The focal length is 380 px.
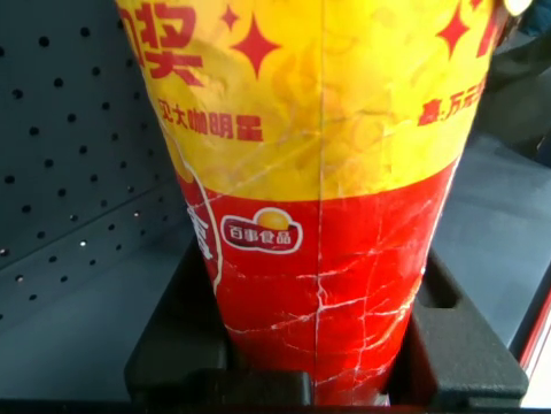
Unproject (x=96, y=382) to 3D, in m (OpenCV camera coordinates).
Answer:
(-0.123, 0.121, 0.253)

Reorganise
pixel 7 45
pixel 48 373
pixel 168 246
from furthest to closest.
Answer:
pixel 168 246, pixel 48 373, pixel 7 45

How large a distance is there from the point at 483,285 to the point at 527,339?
0.197 feet

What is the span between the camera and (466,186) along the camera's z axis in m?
0.47

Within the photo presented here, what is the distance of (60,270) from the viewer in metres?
0.29

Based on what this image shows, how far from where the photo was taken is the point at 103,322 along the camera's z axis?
0.945ft

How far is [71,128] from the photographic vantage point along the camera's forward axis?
0.25 metres

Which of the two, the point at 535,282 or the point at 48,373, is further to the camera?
the point at 535,282

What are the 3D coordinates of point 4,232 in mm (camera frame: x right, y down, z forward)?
(-182, 17, 246)

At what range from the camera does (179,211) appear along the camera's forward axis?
0.36m

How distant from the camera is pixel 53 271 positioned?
0.29 meters

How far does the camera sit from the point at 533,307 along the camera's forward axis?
1.086 ft

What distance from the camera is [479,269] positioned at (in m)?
0.37

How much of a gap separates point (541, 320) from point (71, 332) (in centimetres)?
38.4

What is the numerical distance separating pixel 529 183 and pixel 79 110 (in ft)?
1.70

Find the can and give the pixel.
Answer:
(319, 173)

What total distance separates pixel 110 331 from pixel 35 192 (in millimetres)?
116

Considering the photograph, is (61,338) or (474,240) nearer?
(61,338)
